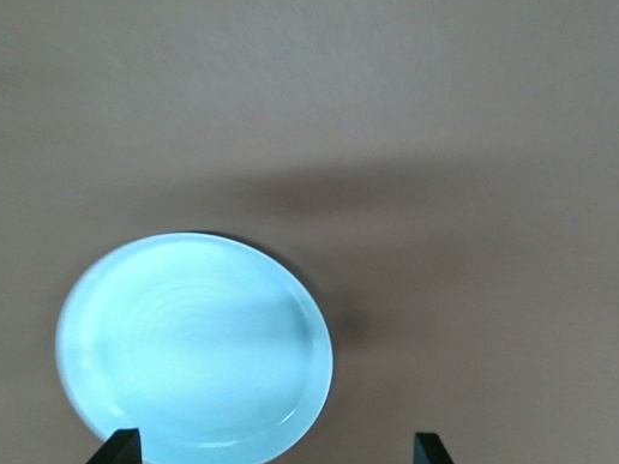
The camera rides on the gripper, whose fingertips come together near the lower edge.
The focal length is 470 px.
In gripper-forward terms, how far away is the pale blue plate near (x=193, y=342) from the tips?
About 169 millimeters.
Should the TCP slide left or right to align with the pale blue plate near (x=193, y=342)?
Left.
